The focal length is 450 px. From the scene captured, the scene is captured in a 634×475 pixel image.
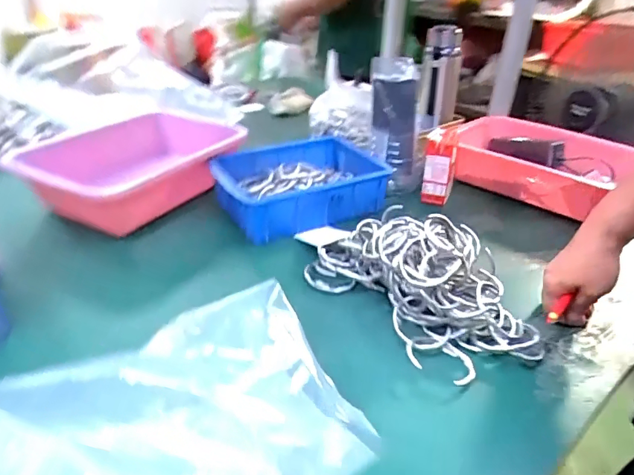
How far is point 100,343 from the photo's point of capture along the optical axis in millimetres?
506

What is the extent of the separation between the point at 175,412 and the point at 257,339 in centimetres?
6.7

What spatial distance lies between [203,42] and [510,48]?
143.7 centimetres

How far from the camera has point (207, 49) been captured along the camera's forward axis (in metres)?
2.071

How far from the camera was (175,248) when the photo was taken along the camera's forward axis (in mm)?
599

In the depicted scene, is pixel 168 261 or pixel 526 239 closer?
pixel 168 261

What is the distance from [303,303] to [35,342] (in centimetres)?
28.8

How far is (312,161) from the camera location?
0.760 metres

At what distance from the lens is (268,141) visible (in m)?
1.138

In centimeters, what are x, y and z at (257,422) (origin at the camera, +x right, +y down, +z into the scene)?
(-3.7, 11.7, 28.8)

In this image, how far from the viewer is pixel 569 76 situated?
3.924 ft

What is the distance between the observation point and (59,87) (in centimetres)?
99.5

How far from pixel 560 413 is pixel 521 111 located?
102.6 cm

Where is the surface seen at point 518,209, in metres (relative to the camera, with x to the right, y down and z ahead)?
(0.326, -0.045, 0.709)

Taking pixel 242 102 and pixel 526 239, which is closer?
pixel 526 239

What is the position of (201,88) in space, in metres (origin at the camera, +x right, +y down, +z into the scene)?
(-0.228, -0.294, 0.908)

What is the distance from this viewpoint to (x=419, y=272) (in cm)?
45.0

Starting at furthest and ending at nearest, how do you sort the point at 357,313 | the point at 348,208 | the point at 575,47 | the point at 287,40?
the point at 287,40, the point at 575,47, the point at 348,208, the point at 357,313

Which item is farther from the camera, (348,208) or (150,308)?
(348,208)

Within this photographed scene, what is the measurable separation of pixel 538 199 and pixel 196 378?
625 millimetres

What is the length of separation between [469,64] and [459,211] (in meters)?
1.461

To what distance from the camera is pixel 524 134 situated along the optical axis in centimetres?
82.6

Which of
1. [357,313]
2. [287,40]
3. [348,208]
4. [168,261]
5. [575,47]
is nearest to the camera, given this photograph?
[357,313]
